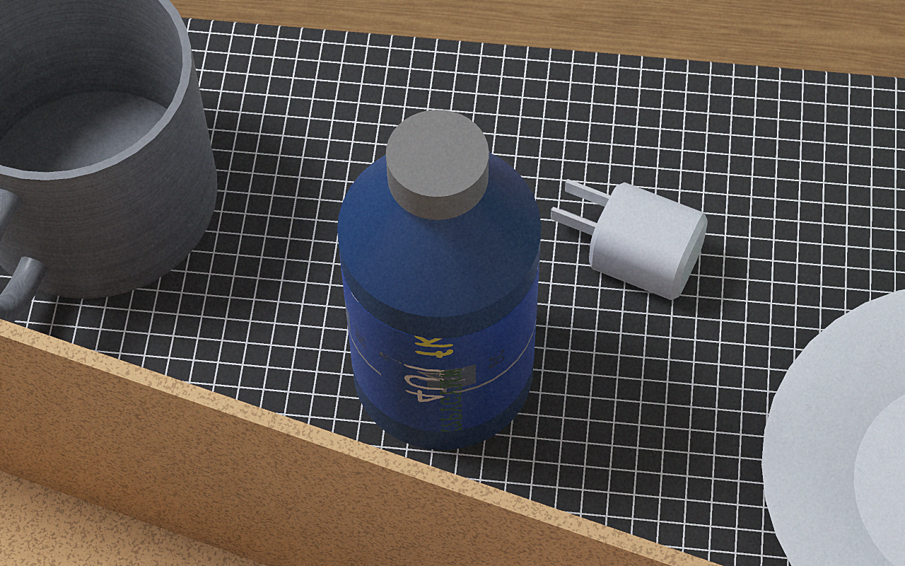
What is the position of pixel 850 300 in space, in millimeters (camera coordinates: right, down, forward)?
(142, 6, 733)

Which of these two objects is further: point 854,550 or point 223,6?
point 223,6

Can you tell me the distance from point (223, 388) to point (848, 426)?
0.216m

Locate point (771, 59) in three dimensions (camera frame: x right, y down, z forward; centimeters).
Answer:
(26.7, -18.7, 172.4)

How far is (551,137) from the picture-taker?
30.21 inches

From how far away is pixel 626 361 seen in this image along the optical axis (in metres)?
0.722

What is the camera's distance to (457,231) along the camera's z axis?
0.609 meters

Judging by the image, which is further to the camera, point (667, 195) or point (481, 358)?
point (667, 195)

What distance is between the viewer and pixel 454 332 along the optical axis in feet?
2.069

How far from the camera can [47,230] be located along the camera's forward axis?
0.695 m

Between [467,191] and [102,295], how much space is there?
0.633 ft

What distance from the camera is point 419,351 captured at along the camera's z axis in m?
0.642

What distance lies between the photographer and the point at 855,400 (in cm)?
70.4

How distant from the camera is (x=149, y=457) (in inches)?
25.01

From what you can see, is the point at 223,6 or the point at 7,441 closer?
the point at 7,441

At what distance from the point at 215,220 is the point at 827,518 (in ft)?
0.799

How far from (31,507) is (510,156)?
21.6cm
